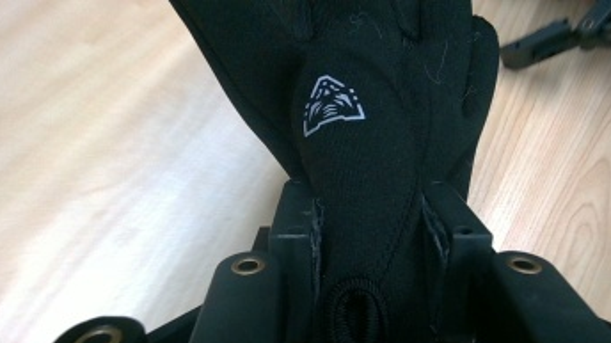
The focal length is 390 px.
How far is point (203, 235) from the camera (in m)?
0.194
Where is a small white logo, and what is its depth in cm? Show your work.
Position in the image: (333, 105)
Opposite edges: (305, 108), (355, 94)
Apparent size = √((355 − 305)² + (108 − 94)²) = 52 px
Real size ≈ 1.4 cm
Depth = focal length × real size ÷ apparent size = 390 × 1.4 ÷ 52 = 10.5 cm
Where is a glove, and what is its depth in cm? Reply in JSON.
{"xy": [357, 79], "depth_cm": 10.3}
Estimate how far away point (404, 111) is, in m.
0.105
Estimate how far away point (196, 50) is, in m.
0.234
